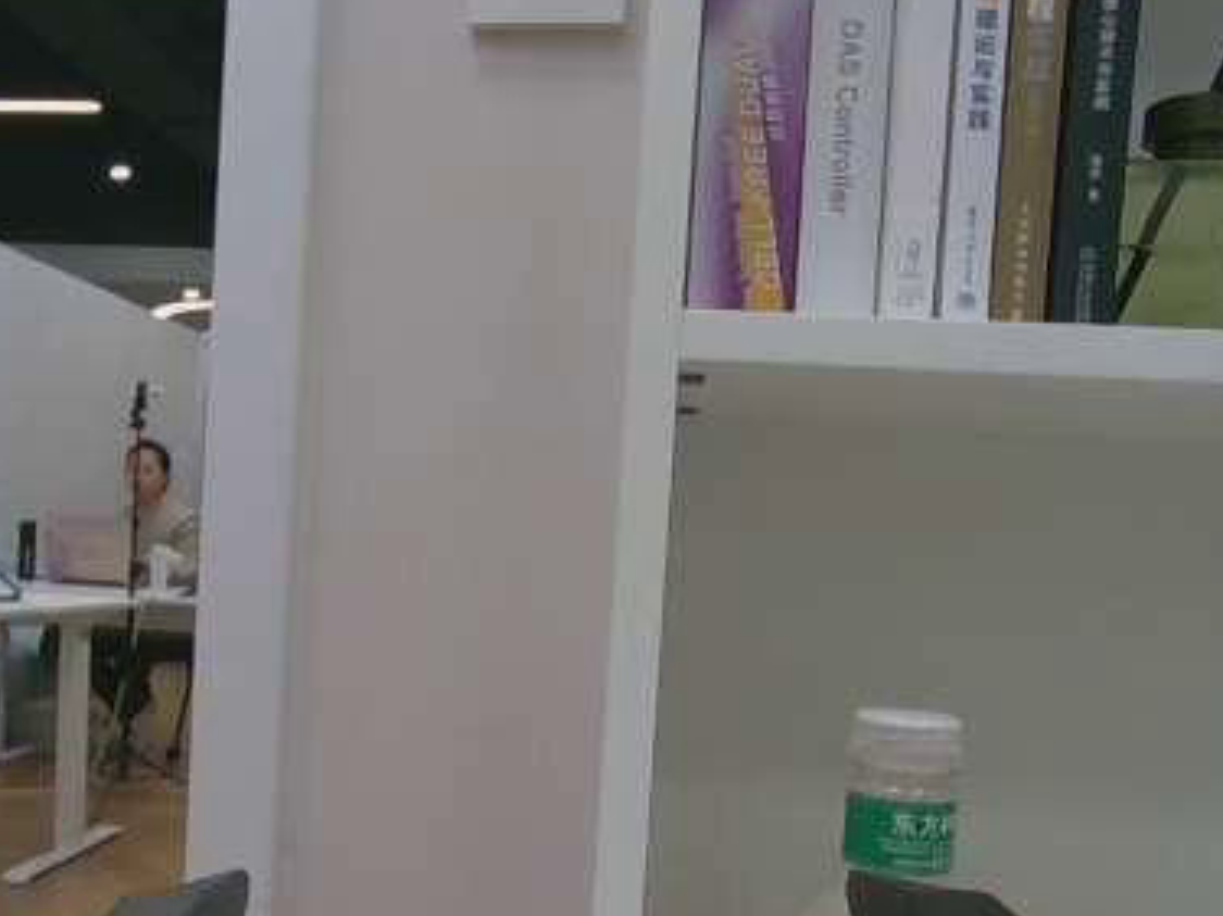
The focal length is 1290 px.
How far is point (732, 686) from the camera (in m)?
0.693
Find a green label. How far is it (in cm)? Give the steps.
Pixel: (888, 836)
Edge pixels: (847, 831), (954, 842)
Apparent size = √((954 - 847)² + (842 - 831)²) = 108 px
Physical size ≈ 3.9 cm
Depth = focal length × physical size / apparent size = 1290 × 3.9 / 108 = 46.6 cm
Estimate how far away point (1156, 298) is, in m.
0.539
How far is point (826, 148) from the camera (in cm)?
49.9
